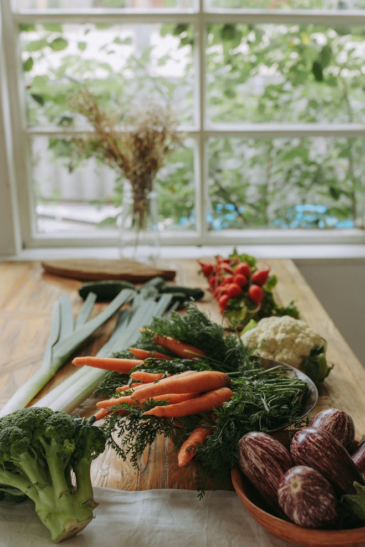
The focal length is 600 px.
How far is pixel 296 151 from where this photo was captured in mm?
2630

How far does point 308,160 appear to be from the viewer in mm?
2640

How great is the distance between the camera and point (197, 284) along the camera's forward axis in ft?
6.70

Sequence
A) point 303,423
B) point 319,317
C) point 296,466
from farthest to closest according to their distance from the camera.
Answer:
point 319,317
point 303,423
point 296,466

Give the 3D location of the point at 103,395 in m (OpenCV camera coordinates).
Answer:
(-0.17, 0.26, 1.26)

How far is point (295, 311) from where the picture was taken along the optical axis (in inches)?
66.1

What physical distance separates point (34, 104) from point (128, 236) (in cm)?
78

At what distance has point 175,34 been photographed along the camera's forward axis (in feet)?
8.19

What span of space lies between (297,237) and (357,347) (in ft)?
1.79

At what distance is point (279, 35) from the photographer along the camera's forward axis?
8.23 ft

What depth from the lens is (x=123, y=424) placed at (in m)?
1.04

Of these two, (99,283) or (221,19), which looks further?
(221,19)

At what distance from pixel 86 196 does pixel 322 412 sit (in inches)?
76.2

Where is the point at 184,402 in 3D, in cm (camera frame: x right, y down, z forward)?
(0, 22, 102)

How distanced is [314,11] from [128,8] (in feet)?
2.50

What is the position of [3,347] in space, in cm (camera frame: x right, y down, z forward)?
(-46, 19, 155)

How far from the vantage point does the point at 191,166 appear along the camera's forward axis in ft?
8.67

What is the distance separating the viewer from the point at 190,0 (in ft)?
8.13

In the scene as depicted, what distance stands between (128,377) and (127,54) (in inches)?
67.0

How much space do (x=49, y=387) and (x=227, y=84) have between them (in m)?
1.68

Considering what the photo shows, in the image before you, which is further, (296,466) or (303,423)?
(303,423)

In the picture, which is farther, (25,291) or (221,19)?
(221,19)

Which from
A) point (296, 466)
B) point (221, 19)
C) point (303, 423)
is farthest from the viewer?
point (221, 19)
